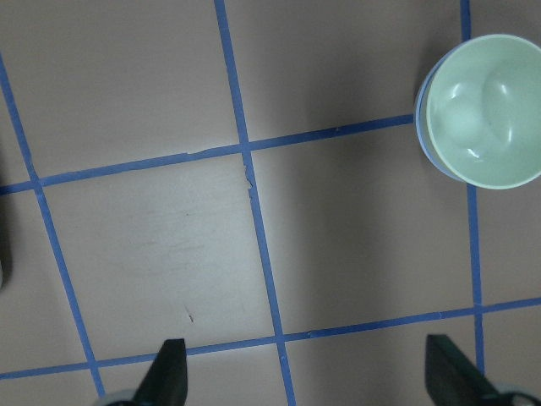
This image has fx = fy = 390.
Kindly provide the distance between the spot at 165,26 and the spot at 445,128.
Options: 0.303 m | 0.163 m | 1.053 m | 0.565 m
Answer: 0.303 m
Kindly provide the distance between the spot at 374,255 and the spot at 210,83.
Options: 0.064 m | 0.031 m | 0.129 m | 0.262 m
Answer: 0.262 m
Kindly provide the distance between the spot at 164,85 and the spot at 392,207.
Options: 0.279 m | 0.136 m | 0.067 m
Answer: 0.279 m
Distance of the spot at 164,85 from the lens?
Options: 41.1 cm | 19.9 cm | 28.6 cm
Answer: 41.1 cm
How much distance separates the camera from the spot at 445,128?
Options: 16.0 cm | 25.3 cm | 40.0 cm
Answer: 40.0 cm
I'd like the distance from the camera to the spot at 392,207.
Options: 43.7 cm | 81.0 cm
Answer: 43.7 cm
